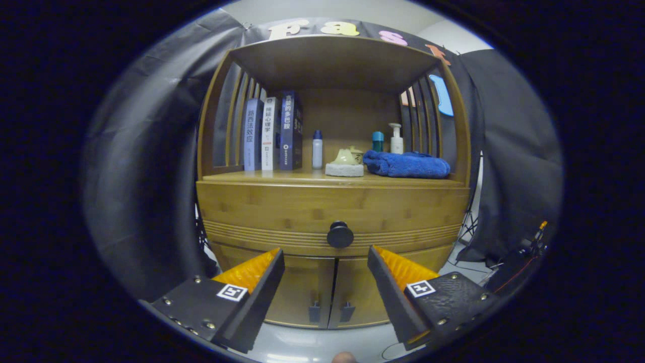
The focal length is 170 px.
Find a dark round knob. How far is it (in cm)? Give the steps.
Location: (339, 235)
Edge pixels: (327, 234), (352, 234)
Span in the image = 352 - 327 = 25 px
Real span ≈ 3.8 cm
Distance = focal length · real span / span in the image = 170 · 3.8 / 25 = 25.8 cm
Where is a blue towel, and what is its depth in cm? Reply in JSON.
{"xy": [408, 164], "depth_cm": 29.8}
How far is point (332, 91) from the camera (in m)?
0.533
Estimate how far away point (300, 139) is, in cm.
50.8
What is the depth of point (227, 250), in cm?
27.5
